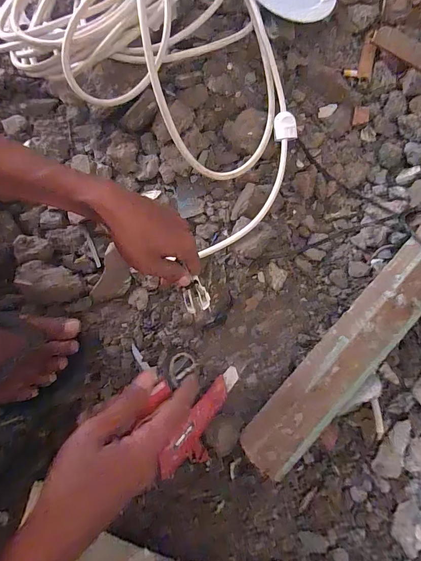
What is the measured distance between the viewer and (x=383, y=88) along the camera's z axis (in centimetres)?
49.1

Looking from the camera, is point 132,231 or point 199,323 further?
point 199,323

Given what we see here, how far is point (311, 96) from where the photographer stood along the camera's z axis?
50.2 centimetres

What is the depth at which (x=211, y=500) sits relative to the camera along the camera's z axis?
1.658 ft

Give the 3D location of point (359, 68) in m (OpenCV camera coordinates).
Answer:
(0.254, -0.364, 0.485)

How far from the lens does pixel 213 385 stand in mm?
487

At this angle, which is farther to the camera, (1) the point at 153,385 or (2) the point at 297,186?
(2) the point at 297,186

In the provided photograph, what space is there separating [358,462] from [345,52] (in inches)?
24.79

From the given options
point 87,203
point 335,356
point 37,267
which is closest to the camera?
point 87,203

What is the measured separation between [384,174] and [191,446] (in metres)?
0.50

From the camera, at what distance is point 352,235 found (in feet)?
1.63

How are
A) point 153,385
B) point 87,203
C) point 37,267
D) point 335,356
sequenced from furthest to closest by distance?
point 37,267 > point 335,356 > point 153,385 > point 87,203

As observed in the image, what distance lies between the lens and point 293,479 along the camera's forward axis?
50.3cm

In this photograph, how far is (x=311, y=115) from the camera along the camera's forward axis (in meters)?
0.51

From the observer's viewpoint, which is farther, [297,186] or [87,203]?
[297,186]

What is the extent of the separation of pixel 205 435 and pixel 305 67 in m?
0.58

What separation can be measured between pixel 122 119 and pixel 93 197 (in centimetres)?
28.5

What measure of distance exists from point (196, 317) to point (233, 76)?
1.299 feet

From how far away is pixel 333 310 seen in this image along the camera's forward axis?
50.5 cm

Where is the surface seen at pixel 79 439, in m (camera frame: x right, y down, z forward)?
(-0.105, 0.121, 0.298)

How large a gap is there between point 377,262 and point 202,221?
271mm

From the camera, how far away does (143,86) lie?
432 mm

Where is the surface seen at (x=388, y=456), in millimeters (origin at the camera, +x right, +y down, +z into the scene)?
(237, 221, 482)
